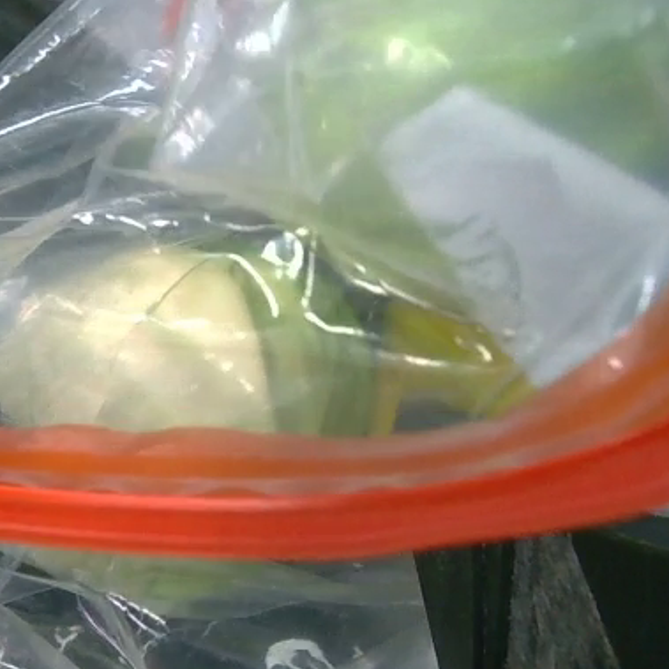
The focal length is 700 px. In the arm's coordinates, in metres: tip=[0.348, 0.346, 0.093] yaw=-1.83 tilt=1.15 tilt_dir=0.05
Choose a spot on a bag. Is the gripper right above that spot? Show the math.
Bag: pixel (313, 255)
Where the gripper would land: (335, 422)
Offset right in the picture ≈ 0.004 m
Offset up in the picture ≈ 0.046 m
Picture right, in the arm's axes = (cos(yaw), sin(yaw)) = (cos(-1.83), sin(-1.83)) = (-0.256, -0.967)
Picture up, in the arm's axes = (-sin(yaw), cos(yaw)) = (0.967, -0.256)
Move = offset right × picture right + offset up × picture up = 0.004 × (-0.256, -0.967) + 0.046 × (0.967, -0.256) = (0.043, -0.016) m
Target = tip + move = (0.348, 0.346) + (0.043, -0.016) = (0.391, 0.330) m
Length of the move = √(0.043² + (-0.016)²) = 0.046 m
Lined up (within 0.02 m)? 0.046 ≥ 0.02, so no
